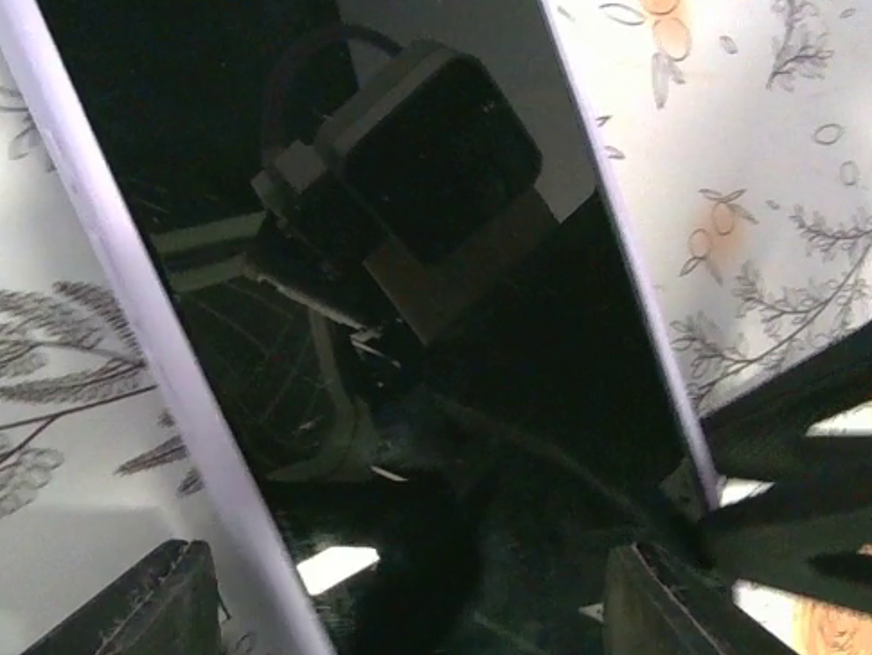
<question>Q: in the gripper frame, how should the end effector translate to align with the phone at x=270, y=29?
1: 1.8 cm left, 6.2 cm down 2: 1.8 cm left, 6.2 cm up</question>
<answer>2</answer>
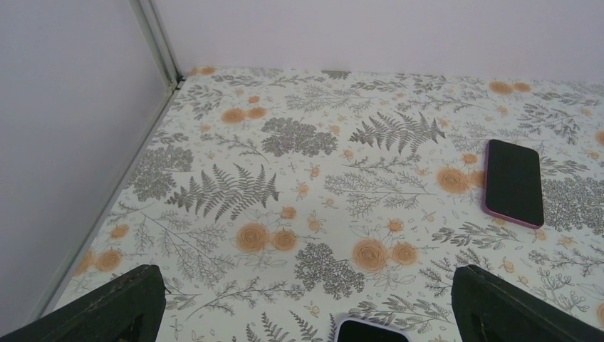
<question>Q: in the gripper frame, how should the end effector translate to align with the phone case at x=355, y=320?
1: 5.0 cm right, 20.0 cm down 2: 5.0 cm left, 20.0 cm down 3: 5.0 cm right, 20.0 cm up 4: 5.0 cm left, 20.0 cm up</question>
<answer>1</answer>
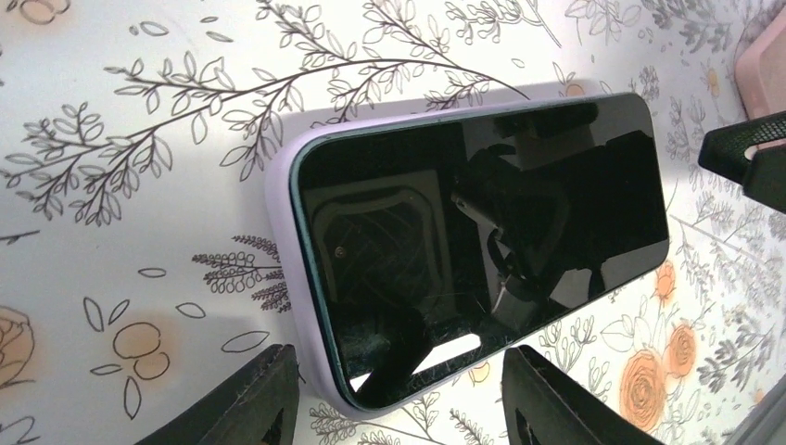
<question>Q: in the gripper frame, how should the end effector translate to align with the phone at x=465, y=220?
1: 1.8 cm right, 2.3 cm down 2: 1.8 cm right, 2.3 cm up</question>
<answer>2</answer>
